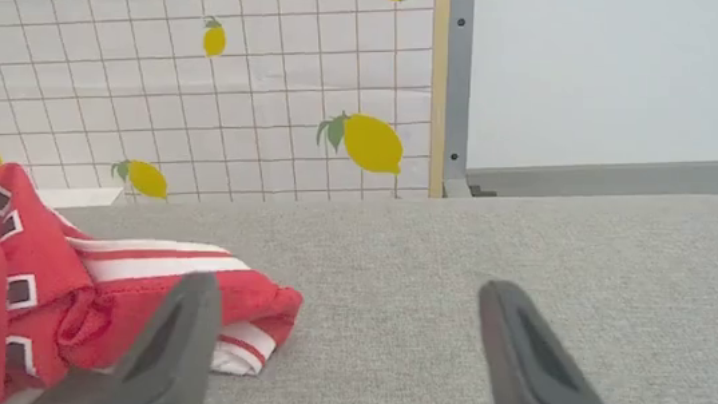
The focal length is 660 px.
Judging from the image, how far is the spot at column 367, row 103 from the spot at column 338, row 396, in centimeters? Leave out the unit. 68.3
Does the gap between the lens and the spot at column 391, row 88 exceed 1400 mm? No.
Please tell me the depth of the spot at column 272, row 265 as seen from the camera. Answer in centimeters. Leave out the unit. 35.4
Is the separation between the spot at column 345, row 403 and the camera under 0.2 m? No.
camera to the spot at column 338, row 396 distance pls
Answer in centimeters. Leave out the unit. 25.9
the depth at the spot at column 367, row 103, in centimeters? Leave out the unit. 90.9
